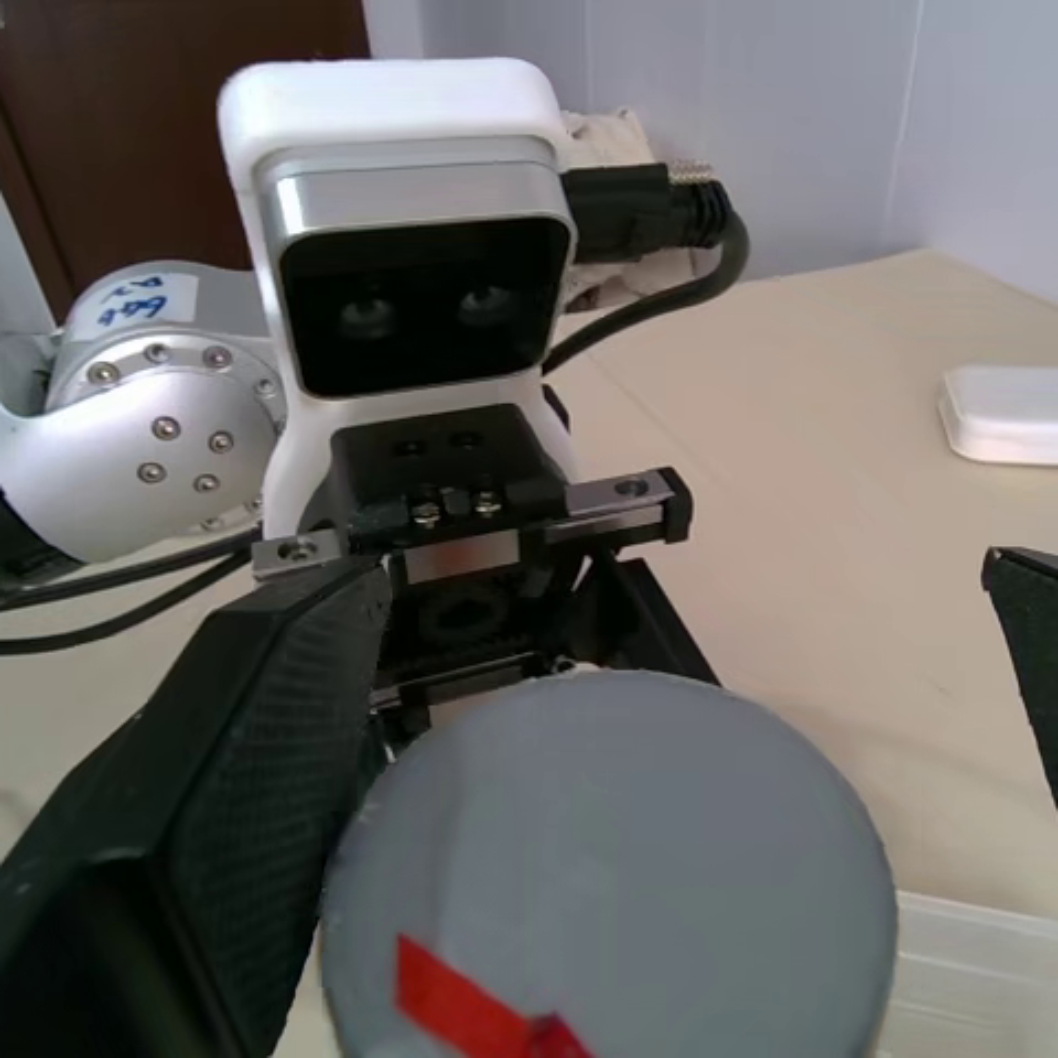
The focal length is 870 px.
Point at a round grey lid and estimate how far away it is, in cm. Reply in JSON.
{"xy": [622, 849], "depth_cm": 7.3}
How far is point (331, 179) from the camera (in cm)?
11.3
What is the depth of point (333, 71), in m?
0.117
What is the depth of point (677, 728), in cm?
8.0
